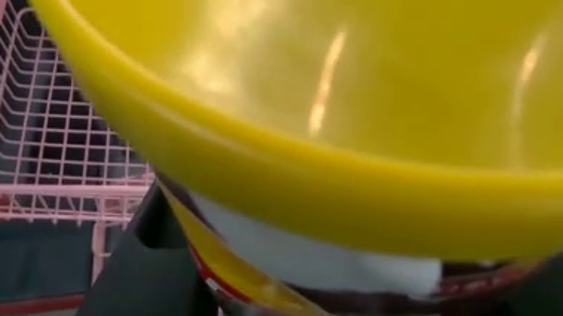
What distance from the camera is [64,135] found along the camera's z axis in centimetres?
62.3

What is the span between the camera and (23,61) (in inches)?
23.57

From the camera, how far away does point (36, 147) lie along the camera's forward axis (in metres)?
0.597

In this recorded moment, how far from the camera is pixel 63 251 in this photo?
3.349 feet

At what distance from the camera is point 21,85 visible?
1.915 feet

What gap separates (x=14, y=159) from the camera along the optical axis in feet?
1.833

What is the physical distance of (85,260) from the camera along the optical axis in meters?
1.018
